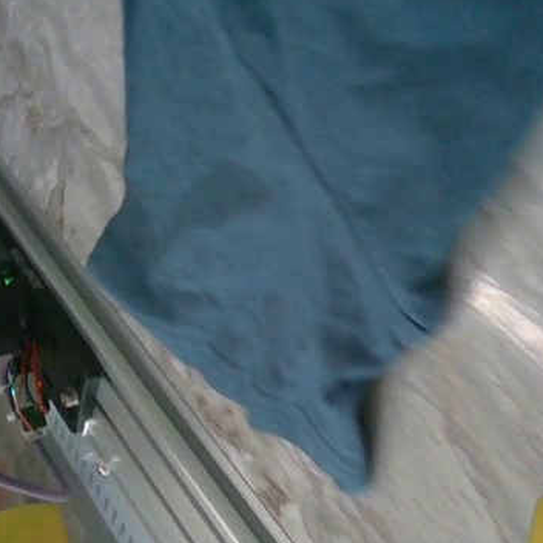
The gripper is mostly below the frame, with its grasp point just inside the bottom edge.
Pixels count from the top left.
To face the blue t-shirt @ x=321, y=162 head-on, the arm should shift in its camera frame up.
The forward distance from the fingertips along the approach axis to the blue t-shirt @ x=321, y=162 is 118 millimetres.
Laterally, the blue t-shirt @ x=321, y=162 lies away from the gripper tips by 9 millimetres right.
